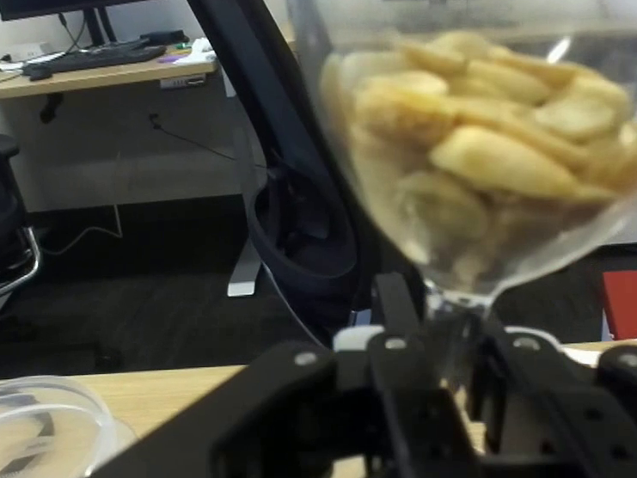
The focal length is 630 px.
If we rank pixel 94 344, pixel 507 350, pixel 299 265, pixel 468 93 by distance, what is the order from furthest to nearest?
pixel 94 344 → pixel 299 265 → pixel 507 350 → pixel 468 93

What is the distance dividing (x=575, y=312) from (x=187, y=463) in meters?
1.96

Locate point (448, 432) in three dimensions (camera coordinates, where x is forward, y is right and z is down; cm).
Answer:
(9.2, 1.9, 2.8)

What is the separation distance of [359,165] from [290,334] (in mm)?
2006

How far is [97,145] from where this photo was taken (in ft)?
9.55

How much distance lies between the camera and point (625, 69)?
9.1cm

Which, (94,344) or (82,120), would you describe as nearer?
(94,344)

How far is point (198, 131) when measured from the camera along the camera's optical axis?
2.83 meters

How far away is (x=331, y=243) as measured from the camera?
117.4cm

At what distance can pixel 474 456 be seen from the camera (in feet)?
0.29

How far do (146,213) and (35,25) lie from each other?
0.95 m

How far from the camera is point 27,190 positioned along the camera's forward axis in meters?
3.05

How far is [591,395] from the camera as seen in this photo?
0.10 m

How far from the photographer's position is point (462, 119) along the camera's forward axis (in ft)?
0.31

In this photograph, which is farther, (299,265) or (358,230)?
(299,265)

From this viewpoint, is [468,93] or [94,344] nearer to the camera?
[468,93]

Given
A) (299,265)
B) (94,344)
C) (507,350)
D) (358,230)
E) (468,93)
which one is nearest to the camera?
(468,93)

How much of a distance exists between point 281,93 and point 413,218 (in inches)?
33.78

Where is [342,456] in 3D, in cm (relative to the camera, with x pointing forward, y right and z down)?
(12.5, 0.5, 4.3)

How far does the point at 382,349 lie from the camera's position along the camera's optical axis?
12.6cm

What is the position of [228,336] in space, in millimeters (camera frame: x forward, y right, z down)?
(2113, -302, 327)

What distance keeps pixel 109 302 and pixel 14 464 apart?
2.27 meters

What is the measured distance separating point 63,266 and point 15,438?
267.9 centimetres
